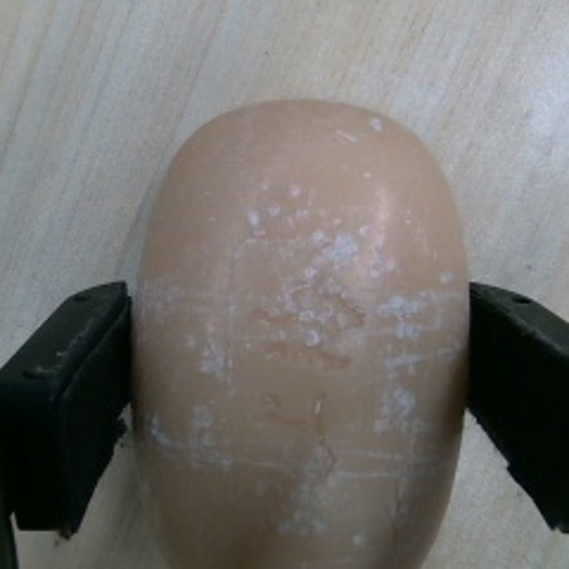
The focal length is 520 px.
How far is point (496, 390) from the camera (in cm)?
8.3
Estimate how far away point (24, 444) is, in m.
0.067
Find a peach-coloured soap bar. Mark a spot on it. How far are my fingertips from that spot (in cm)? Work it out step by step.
Where the fingertips would meet: pixel (293, 318), depth ~ 11.4 cm
Peach-coloured soap bar: pixel (302, 299), depth ~ 7.0 cm
Forward = object depth - fingertip depth = 7.0 - 11.4 = -4.4 cm
Right of the fingertips ~ -0.2 cm
Down from the fingertips ~ -0.5 cm
Distance = sqrt(forward**2 + right**2 + down**2) = sqrt((-4.4)**2 + (-0.2)**2 + (-0.5)**2) = 4.4 cm
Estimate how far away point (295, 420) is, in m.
0.070
